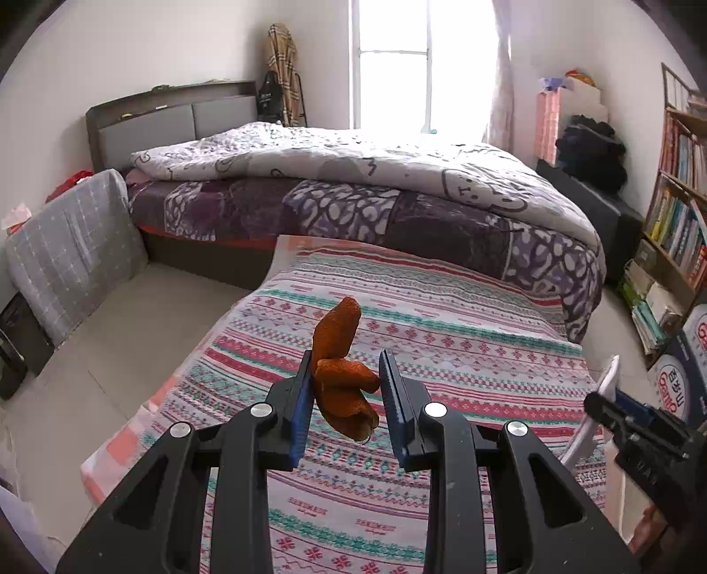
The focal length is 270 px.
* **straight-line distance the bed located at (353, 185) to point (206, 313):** 63.2 cm
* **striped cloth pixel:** (442, 335)
